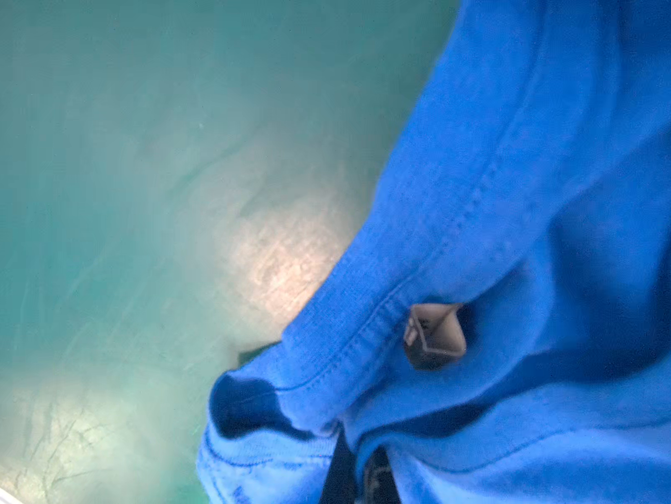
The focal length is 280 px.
Comparing how far pixel (42, 56) and pixel (545, 74) are from the camera, the farther is pixel (42, 56).
